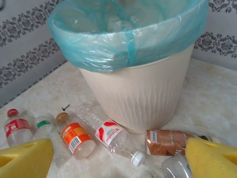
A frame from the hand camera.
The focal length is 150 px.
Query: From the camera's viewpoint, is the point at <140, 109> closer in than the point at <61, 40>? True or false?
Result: false
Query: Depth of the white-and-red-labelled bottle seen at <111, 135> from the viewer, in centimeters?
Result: 33.9 cm
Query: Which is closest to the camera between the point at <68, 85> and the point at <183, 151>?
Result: the point at <183, 151>
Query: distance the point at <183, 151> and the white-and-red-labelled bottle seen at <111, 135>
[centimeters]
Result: 15.9 cm
